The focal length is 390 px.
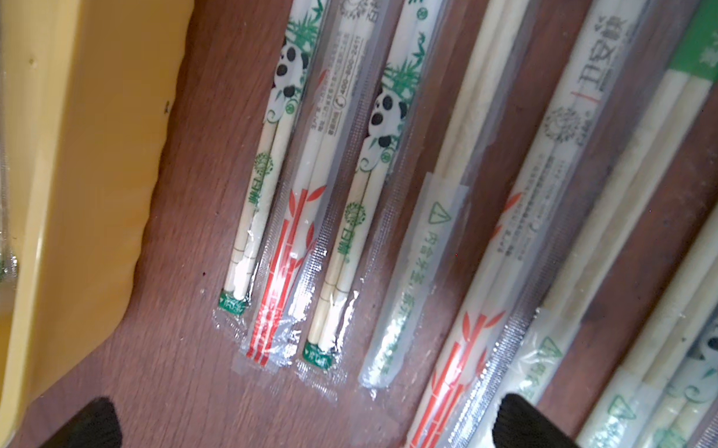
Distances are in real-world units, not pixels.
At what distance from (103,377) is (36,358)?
80 mm

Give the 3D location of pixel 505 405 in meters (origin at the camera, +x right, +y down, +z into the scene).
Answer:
(0.036, 0.043, 0.108)

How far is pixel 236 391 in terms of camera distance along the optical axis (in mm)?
164

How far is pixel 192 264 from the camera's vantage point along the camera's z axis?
0.155m

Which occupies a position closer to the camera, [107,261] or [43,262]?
[43,262]

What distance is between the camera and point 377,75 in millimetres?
128

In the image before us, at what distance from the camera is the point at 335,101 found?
130 mm

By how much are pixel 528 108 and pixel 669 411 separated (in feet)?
0.317

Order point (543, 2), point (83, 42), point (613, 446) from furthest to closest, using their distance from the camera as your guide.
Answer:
point (613, 446)
point (543, 2)
point (83, 42)

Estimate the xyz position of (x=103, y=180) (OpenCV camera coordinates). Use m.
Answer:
(-0.076, -0.012, 0.107)

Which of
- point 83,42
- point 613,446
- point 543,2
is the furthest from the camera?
point 613,446

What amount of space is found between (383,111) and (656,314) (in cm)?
10.0

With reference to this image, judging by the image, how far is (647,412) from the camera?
0.136 m

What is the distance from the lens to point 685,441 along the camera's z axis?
13.6 centimetres

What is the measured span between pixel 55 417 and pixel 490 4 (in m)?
0.254

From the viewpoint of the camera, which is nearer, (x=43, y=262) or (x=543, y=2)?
(x=43, y=262)

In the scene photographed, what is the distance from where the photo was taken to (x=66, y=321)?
114mm

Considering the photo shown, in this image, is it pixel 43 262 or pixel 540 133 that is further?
pixel 540 133

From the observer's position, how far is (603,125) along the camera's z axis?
4.83 inches

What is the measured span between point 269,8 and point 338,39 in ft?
0.090

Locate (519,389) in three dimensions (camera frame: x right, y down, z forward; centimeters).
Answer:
(5.2, 5.1, 14.1)

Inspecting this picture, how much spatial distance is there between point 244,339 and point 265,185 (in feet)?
0.195

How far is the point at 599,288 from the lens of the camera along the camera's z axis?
13.4 centimetres
